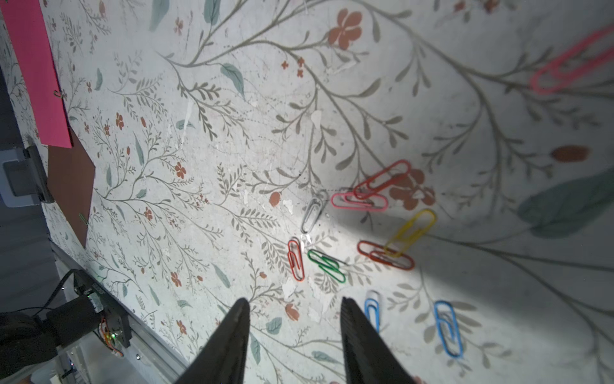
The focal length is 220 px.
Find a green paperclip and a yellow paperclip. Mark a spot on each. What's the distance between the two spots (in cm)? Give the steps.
Green paperclip: at (329, 266), depth ≈ 13.1 cm
Yellow paperclip: at (406, 240), depth ≈ 10.5 cm
Offset across the image ≈ 3.9 cm
Depth offset = 13.1 − 10.5 = 2.6 cm
Distance = √(offset across the image² + depth offset²) = √(3.9² + 2.6²) = 4.7 cm
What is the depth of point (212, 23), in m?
0.137
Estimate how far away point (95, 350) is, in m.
0.534
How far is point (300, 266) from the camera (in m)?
0.143
